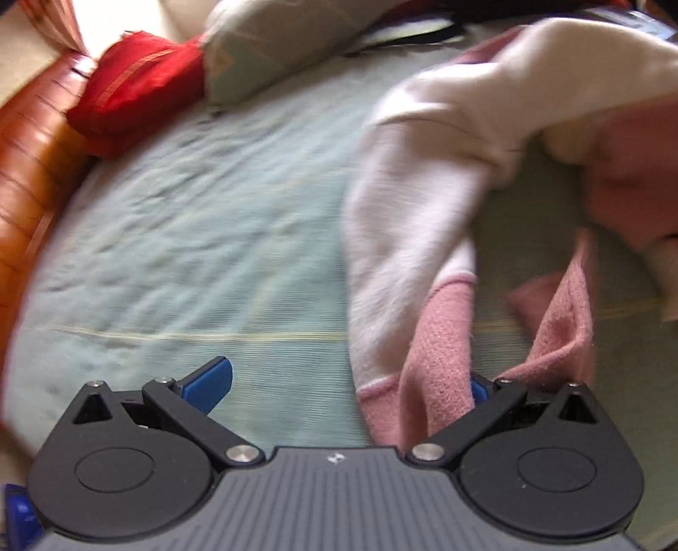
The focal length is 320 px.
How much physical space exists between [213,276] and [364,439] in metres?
0.187

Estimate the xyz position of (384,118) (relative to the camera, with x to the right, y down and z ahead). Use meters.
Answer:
(0.037, -0.124, 0.208)

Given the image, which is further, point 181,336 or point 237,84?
point 237,84

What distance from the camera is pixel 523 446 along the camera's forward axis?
5.6 cm

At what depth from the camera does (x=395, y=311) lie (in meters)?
0.150

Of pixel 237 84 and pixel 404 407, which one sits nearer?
pixel 404 407

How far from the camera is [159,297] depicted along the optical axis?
282 mm

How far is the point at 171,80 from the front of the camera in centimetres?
57.8

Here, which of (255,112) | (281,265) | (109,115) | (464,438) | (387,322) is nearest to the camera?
(464,438)

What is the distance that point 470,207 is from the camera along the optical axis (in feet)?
0.545

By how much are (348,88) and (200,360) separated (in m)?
0.369

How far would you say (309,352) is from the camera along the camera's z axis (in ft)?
0.632

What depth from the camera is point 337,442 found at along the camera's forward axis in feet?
0.519

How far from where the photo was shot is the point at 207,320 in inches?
9.38

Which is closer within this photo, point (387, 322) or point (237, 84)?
point (387, 322)

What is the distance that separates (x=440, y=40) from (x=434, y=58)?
0.080m

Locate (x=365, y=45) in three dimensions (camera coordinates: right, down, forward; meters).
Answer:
(0.051, -0.406, 0.417)

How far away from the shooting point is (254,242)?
0.864ft

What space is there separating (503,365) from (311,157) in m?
0.258

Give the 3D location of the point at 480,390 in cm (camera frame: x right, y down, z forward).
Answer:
(5.2, 3.8, 10.1)

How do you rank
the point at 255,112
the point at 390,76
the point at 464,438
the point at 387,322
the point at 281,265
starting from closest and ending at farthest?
the point at 464,438 < the point at 387,322 < the point at 281,265 < the point at 390,76 < the point at 255,112

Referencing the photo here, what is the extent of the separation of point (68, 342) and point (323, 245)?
415mm

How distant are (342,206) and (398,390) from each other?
0.508ft
